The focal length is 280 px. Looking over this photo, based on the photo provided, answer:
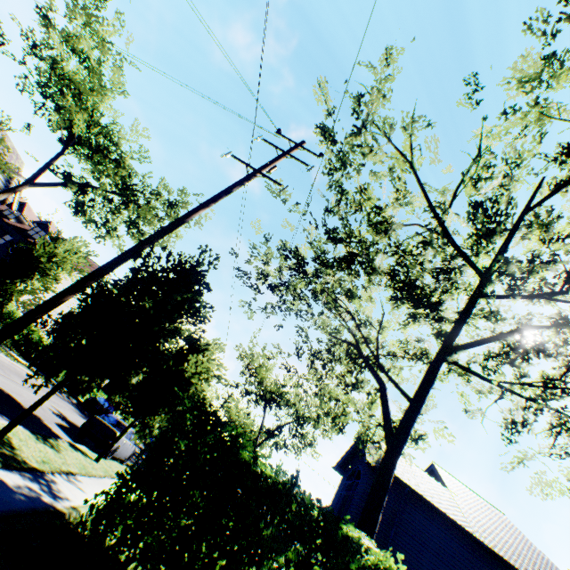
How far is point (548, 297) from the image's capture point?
7953 millimetres

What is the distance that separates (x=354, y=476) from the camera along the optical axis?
62.3 feet

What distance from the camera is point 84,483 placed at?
8.39m

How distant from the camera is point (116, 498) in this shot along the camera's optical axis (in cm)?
545

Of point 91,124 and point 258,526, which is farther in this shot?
point 91,124

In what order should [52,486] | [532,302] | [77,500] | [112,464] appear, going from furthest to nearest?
[112,464] → [532,302] → [77,500] → [52,486]

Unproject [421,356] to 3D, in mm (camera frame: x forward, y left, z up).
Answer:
(11117, -5333, -2797)

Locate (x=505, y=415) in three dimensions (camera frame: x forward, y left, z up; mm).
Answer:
(10188, -7879, -4664)

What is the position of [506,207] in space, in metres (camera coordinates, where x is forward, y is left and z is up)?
(7.68, -5.96, 2.07)

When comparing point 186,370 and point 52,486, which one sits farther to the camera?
point 186,370

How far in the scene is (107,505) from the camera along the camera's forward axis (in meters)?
5.49

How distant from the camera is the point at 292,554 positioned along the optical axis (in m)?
5.72

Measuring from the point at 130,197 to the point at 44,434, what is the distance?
1910 centimetres

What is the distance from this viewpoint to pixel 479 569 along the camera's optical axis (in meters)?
14.1

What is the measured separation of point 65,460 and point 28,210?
43.7 m

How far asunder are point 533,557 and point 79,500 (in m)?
24.2

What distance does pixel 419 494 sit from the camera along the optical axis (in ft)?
49.3

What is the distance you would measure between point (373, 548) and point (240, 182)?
9449mm

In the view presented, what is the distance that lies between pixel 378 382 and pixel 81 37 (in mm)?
24824

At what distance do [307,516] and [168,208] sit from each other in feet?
74.7

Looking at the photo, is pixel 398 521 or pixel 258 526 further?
pixel 398 521

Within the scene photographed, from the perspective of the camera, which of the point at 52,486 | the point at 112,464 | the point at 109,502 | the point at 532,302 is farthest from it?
the point at 112,464

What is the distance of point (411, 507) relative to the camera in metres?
15.0
